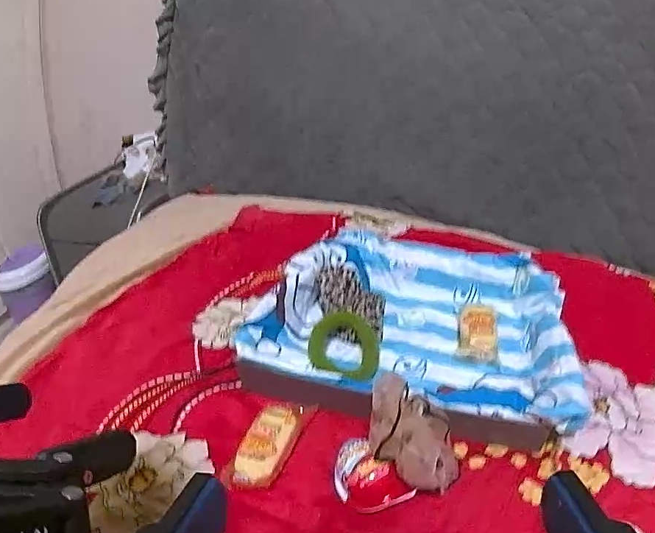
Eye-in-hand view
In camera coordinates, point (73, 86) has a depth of 128.3cm.
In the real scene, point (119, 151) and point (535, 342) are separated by 141.4cm, point to point.
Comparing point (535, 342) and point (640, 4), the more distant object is point (640, 4).
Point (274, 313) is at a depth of 46.7cm.
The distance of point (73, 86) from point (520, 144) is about 140.4cm.
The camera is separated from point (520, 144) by 67.4cm.
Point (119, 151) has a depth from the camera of 138.0cm.
